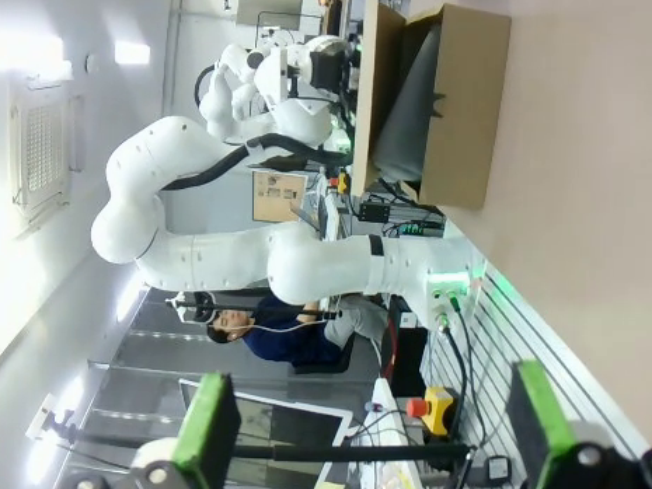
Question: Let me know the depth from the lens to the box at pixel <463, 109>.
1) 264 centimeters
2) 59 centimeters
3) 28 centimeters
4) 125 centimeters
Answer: 2

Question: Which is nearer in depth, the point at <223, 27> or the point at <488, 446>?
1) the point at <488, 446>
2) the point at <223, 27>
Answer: 1

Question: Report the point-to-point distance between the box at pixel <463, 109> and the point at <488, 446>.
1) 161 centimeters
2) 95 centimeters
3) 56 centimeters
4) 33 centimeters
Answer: 3

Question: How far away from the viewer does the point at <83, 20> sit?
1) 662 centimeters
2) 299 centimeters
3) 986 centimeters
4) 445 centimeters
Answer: 2

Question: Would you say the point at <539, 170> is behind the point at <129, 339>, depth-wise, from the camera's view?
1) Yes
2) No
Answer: 2

